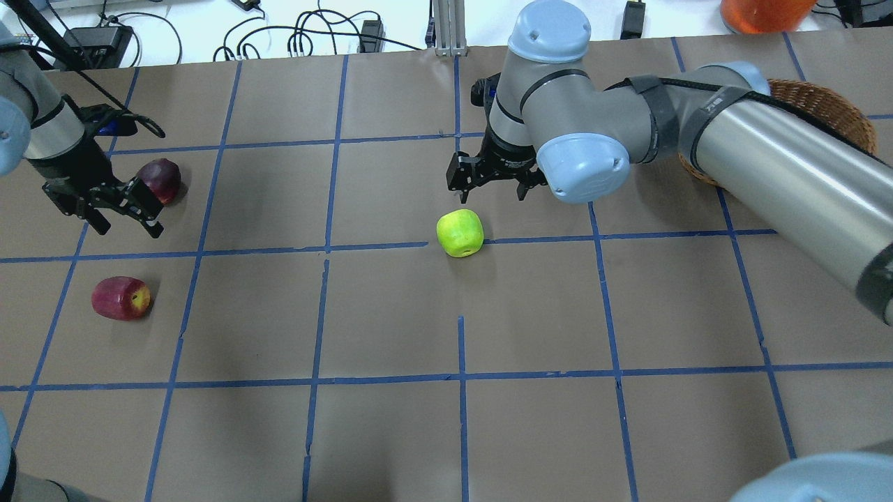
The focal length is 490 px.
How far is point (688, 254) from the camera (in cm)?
85.0
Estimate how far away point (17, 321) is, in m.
0.868
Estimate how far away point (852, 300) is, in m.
0.802
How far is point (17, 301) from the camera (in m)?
0.885
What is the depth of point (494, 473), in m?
0.721
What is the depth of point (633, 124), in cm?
44.6
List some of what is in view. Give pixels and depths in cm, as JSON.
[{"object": "red apple", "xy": [118, 298], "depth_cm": 80.0}, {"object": "aluminium frame post", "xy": [448, 15], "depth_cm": 97.5}]
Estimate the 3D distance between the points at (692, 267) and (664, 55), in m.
0.489
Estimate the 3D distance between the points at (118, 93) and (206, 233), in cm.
44.7
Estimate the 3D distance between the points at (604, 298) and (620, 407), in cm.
17.7
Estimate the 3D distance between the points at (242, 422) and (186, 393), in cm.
11.1
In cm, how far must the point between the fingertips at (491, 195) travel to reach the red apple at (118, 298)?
63.1
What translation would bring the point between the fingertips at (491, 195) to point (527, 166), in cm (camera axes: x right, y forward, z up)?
3.7, -12.3, 2.3
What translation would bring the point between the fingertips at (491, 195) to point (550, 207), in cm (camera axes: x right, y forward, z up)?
12.2, 14.3, -0.6
